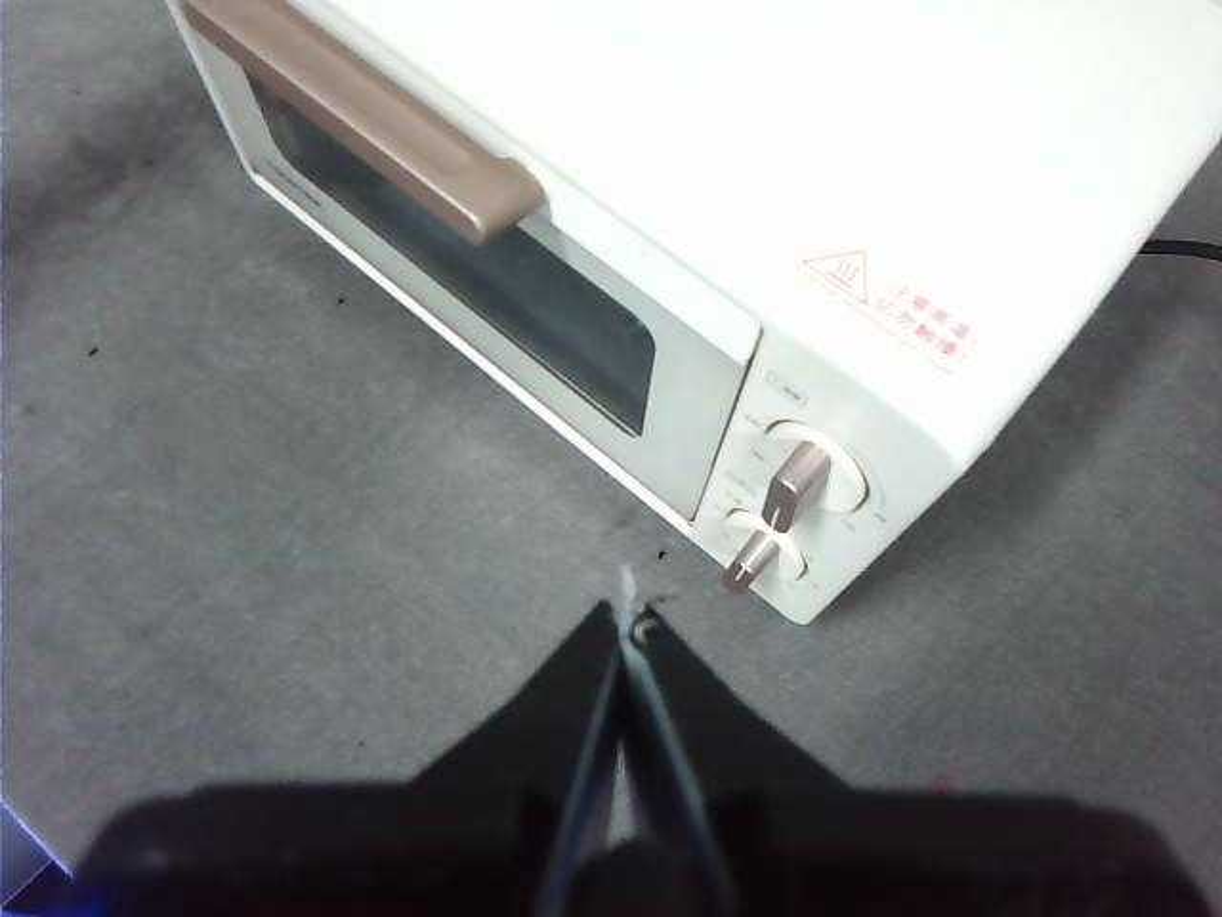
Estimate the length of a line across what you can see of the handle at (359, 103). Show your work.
Real size ≈ 2.5 cm
Edges: (335, 136), (383, 74)
Apparent size = sqrt((383 - 335)^2 + (136 - 74)^2) = 78 px
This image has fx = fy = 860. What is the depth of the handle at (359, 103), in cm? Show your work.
Depth = focal length * real size / apparent size = 860 * 2.5 / 78 = 27.6 cm
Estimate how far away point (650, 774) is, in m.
0.101
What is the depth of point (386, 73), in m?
0.271
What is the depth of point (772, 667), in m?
0.394
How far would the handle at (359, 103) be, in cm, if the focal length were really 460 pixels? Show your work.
Depth = focal length * real size / apparent size = 460 * 2.5 / 78 = 14.7 cm
